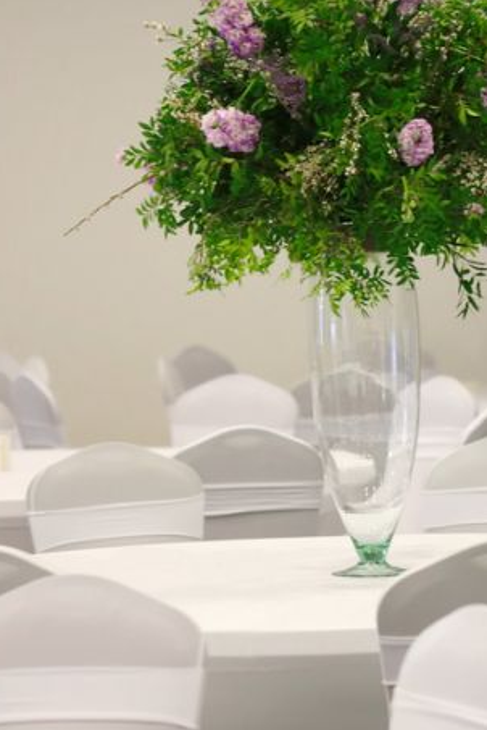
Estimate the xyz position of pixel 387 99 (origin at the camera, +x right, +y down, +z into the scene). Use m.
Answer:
(0.24, -0.44, 3.17)

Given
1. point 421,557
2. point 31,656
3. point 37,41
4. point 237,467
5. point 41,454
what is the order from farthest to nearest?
point 37,41, point 41,454, point 237,467, point 421,557, point 31,656

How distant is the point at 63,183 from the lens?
9.63m

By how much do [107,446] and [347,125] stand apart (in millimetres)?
1418

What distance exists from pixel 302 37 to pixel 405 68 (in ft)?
0.67

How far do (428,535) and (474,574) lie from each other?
1.37 m

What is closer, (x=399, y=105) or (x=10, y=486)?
(x=399, y=105)

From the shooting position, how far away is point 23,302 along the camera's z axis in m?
9.65

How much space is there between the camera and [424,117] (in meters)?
3.27

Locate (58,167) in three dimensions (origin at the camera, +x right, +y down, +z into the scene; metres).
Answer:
(-0.93, -0.99, 9.63)

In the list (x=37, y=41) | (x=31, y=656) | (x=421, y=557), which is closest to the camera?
(x=31, y=656)

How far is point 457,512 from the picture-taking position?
14.4 ft

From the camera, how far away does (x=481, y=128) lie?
10.7 ft

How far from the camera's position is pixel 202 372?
857 centimetres

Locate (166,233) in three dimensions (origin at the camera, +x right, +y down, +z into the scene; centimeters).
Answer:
(-14, -24, 351)

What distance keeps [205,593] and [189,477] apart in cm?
104

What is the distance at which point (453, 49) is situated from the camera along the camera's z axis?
3224 mm

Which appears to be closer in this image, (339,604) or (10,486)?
(339,604)

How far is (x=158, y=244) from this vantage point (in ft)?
31.7

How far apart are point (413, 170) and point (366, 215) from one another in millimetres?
115

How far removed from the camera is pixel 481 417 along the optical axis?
5278 millimetres

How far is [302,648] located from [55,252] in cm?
681

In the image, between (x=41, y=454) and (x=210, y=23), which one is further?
(x=41, y=454)
